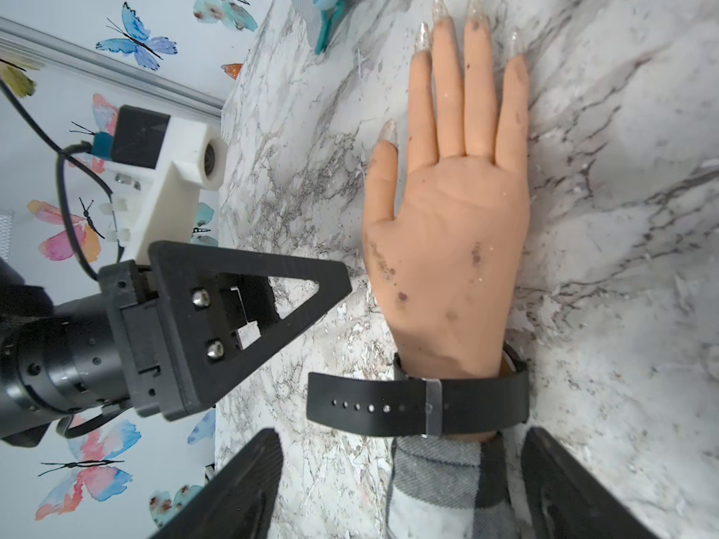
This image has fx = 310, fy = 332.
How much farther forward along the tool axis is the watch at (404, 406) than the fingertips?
I'd say 0.022m.
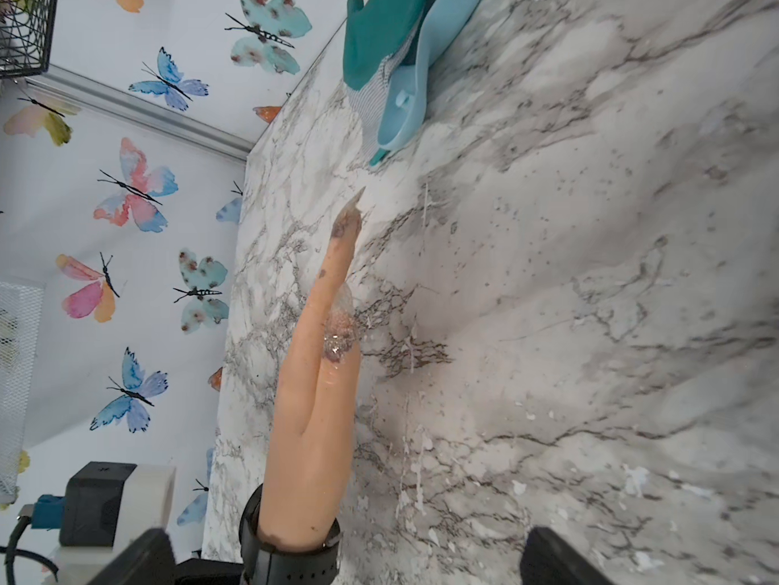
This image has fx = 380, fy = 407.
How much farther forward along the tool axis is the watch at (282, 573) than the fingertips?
I'd say 0.055m.
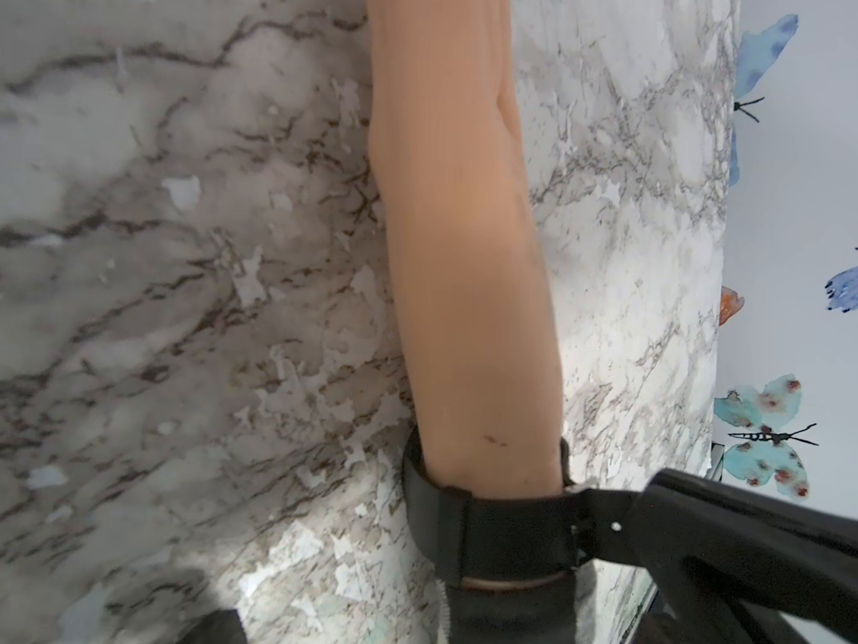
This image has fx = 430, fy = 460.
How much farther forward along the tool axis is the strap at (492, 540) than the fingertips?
I'd say 0.024m.
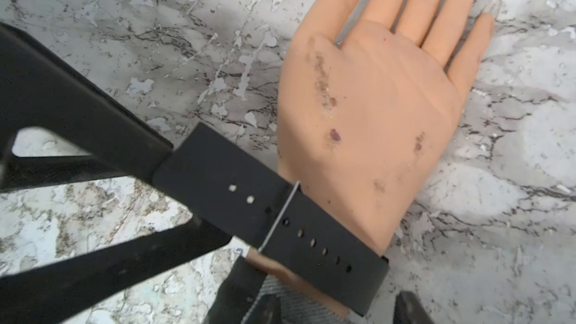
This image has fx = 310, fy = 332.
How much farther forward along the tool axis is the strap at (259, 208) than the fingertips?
I'd say 0.007m.
